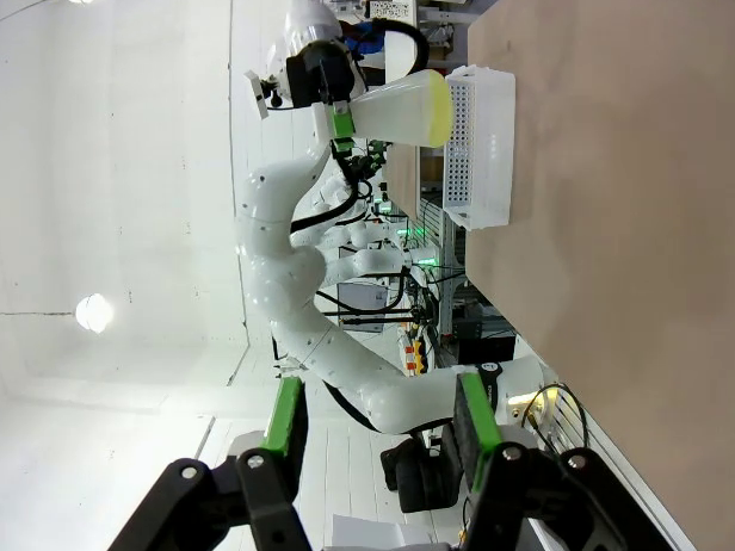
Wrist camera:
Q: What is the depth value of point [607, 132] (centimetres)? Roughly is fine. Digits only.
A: 42
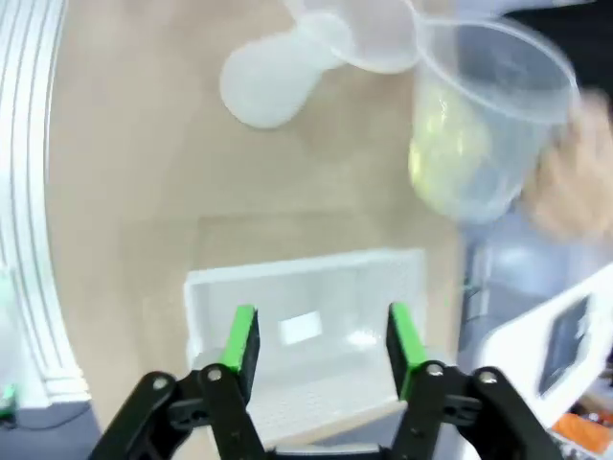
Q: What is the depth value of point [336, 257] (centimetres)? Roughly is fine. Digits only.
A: 46
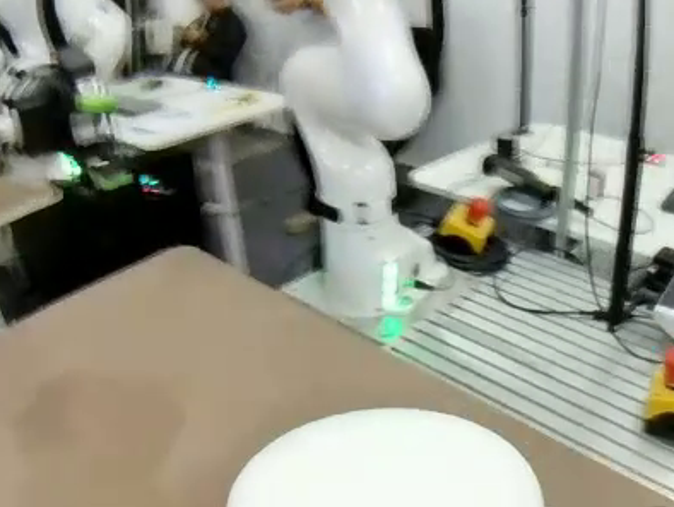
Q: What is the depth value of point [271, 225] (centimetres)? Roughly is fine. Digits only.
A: 311
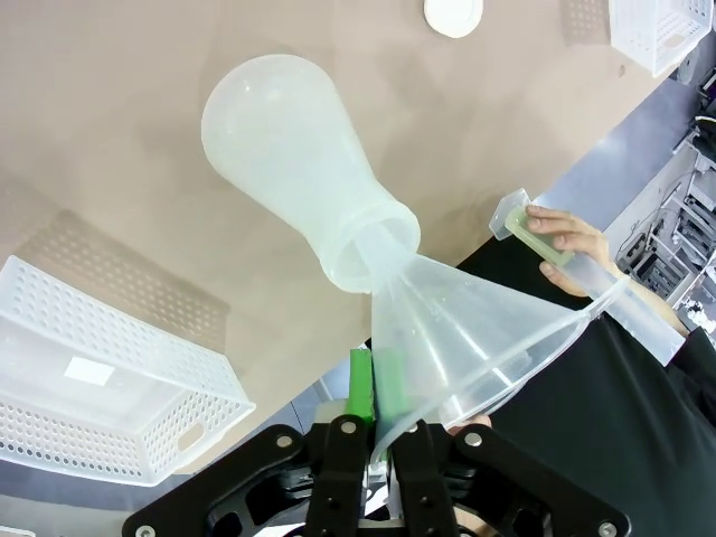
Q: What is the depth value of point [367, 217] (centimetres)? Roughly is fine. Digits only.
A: 17
